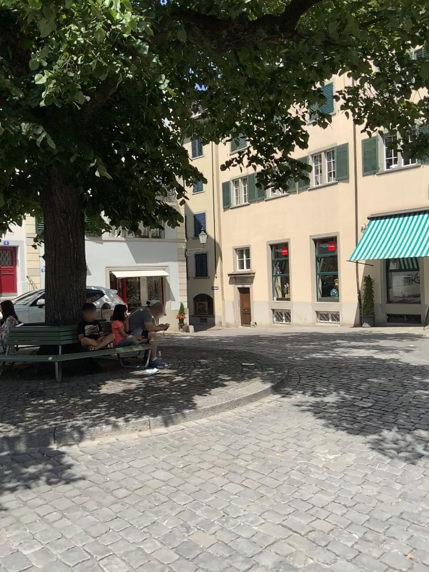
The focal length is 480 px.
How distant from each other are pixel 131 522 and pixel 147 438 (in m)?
1.33

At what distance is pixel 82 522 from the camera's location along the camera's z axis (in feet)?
9.30

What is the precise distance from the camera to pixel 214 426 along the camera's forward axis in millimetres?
4391

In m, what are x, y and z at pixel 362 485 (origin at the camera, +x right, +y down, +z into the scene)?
(0.99, 1.36, 3.23)

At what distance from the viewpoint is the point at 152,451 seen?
3850mm

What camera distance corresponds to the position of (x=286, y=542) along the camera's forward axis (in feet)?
8.57

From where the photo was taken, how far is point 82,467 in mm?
3621

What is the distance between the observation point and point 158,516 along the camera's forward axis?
2885mm

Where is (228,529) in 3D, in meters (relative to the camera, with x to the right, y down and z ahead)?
(0.07, 1.40, 2.73)

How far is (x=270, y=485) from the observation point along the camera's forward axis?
325cm

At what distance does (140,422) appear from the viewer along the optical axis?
4543 millimetres

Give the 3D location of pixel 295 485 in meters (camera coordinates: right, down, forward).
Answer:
(0.54, 1.37, 3.25)

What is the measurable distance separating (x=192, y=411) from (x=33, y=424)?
1.54 meters

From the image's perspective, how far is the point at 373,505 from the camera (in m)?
2.99
